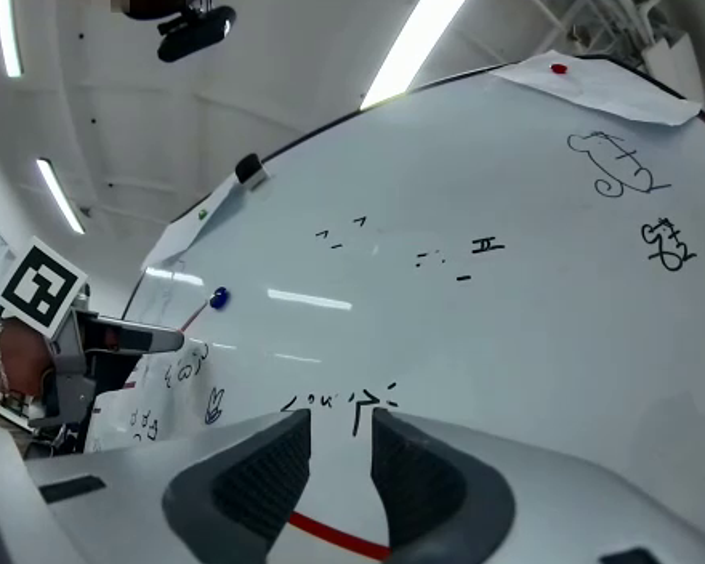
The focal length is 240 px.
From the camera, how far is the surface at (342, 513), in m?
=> 0.113
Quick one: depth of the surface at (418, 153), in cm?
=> 27.1
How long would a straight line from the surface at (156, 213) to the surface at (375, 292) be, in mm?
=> 4223
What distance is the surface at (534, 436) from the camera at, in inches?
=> 3.9
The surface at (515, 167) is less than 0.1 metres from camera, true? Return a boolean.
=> false
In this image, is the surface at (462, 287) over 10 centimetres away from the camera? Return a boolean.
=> true
